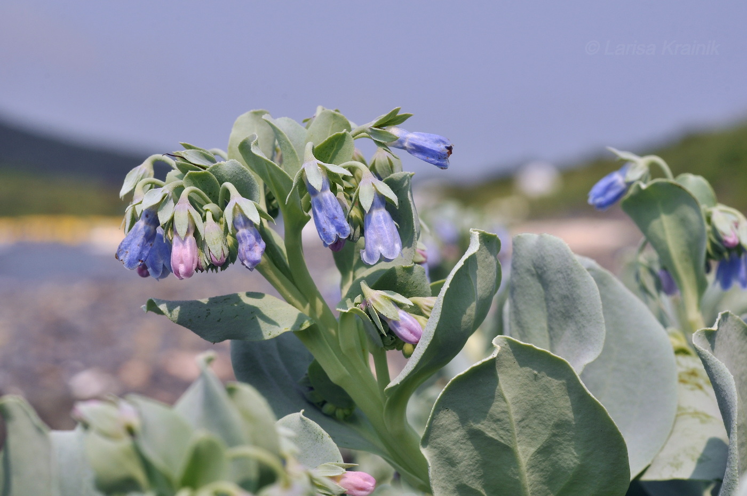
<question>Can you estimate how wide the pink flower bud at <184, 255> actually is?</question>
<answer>0.5 cm</answer>
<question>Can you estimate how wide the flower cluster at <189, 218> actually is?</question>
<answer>2.6 cm</answer>
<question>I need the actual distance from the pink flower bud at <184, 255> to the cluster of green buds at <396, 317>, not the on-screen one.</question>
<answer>4.2 cm</answer>
